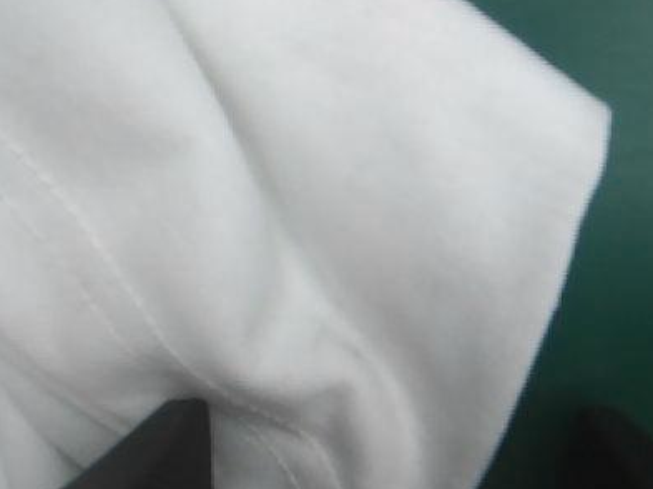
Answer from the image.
Operator: What's the distance from my viewpoint to the cloth @ (188, 142)? Use a full sentence.
Robot: Looking through the camera, the cloth @ (188, 142) is about 11.2cm away.
Operator: need to line the fingers up with the cloth @ (188, 142), which way, left or right? Use a full sentence.
Robot: With the gripper as reference, the cloth @ (188, 142) sits to the left.
